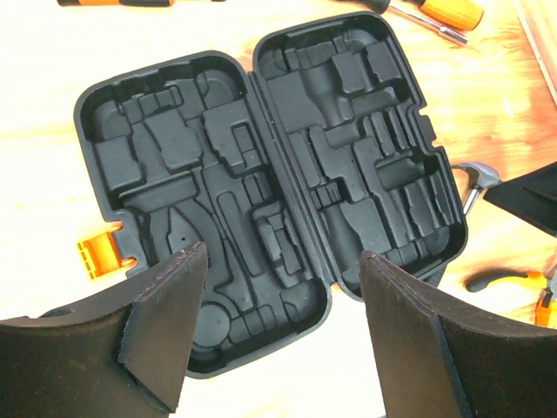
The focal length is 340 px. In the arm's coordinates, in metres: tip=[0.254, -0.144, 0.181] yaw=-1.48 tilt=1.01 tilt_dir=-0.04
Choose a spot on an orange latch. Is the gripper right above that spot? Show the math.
Orange latch: at (99, 252)
Going straight down, the gripper lands at: (247, 253)
Error right in the image ≈ -0.124 m
Error up in the image ≈ -0.003 m
Image right, in the arm's axes = (cos(yaw), sin(yaw)) = (cos(-1.48), sin(-1.48)) = (0.091, -0.996)
Image up, in the arm's axes = (-sin(yaw), cos(yaw)) = (0.996, 0.091)
Move = error right * image right + error up * image up = -0.124 * (0.091, -0.996) + (-0.003) * (0.996, 0.091) = (-0.014, 0.123) m
New position = tip + move = (0.254, -0.144) + (-0.014, 0.123) = (0.240, -0.021) m
Length of the move = sqrt((-0.014)^2 + 0.123^2) = 0.124 m
Lined up (within 0.02 m)? 0.124 >= 0.02, so no
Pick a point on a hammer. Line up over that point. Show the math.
Hammer: at (484, 176)
Going straight down, the gripper lands at: (247, 253)
Error right in the image ≈ 0.244 m
Error up in the image ≈ 0.084 m
Image right, in the arm's axes = (cos(yaw), sin(yaw)) = (cos(-1.48), sin(-1.48)) = (0.091, -0.996)
Image up, in the arm's axes = (-sin(yaw), cos(yaw)) = (0.996, 0.091)
Move = error right * image right + error up * image up = 0.244 * (0.091, -0.996) + 0.084 * (0.996, 0.091) = (0.106, -0.235) m
New position = tip + move = (0.254, -0.144) + (0.106, -0.235) = (0.360, -0.379) m
Length of the move = sqrt(0.106^2 + (-0.235)^2) = 0.258 m
Lined up already (within 0.02 m)? 0.258 >= 0.02, so no
